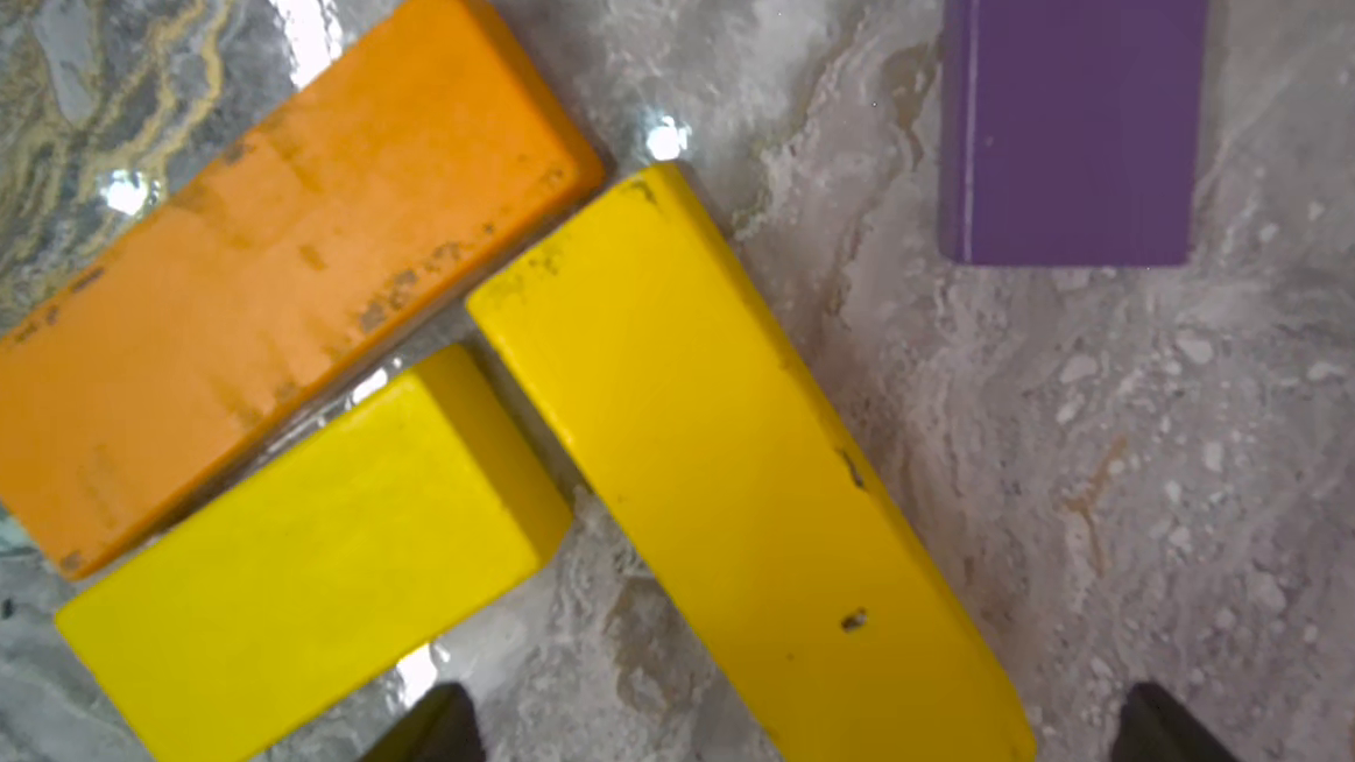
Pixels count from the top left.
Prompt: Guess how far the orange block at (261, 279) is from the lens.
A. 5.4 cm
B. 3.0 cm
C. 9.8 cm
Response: C

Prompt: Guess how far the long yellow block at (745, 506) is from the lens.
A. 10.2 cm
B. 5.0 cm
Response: A

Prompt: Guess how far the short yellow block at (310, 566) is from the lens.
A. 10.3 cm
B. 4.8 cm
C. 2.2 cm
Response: A

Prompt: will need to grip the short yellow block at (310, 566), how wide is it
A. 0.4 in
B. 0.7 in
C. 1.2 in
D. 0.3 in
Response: C

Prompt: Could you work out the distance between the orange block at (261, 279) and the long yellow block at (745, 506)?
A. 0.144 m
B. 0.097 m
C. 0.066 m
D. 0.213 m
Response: C

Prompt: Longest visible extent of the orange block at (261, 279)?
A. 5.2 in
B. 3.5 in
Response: B

